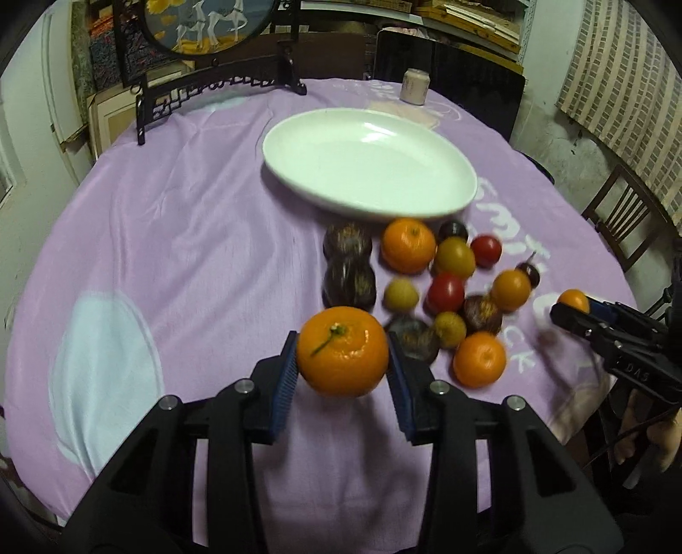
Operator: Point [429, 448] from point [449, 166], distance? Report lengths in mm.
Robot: About 318 millimetres.
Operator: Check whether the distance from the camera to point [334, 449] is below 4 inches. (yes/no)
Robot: No.
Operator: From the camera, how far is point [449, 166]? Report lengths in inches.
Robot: About 12.1 inches.
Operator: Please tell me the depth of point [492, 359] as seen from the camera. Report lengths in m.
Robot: About 0.142 metres.
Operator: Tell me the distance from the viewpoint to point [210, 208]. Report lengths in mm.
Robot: About 234 millimetres.
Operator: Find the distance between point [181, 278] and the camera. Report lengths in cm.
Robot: About 18.1 centimetres.
